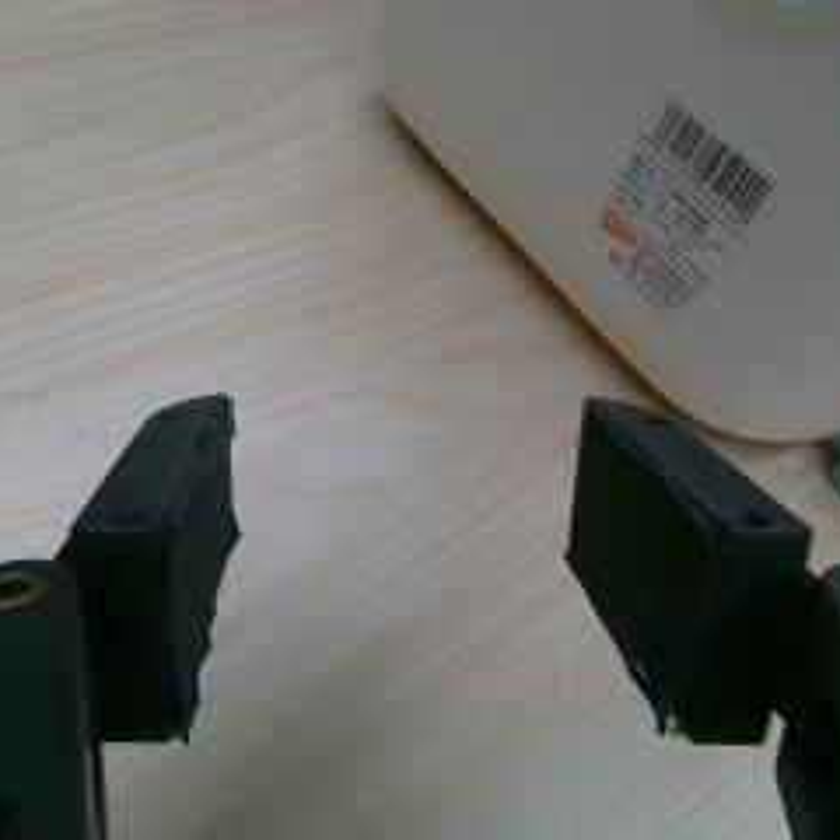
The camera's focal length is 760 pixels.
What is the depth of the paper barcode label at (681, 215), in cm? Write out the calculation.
True size ~ 2.7 cm
Edges: (623, 169), (730, 254)
Size in pixels = sqrt((730 - 623)**2 + (254 - 169)**2) = 137 px
Depth = focal length * true size / size in pixels = 760 * 2.7 / 137 = 15.0 cm
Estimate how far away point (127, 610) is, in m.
0.07
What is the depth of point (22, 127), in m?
0.21
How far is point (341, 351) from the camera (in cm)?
17.7
